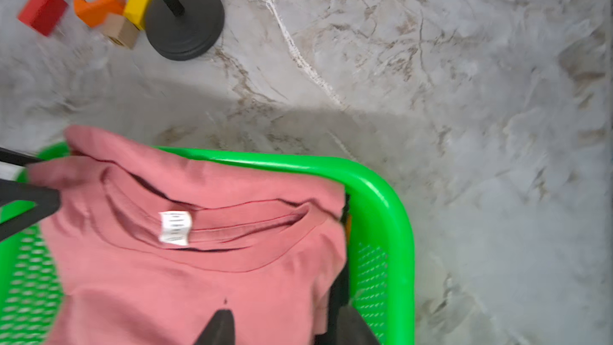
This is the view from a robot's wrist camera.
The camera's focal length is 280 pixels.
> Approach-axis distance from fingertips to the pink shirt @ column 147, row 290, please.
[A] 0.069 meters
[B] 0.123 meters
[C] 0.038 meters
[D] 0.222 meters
B
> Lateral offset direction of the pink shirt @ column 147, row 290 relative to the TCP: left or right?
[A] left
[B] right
A
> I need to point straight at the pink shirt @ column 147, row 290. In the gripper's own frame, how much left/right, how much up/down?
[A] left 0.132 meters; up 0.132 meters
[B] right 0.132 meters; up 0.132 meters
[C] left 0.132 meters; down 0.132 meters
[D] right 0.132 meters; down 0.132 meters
C
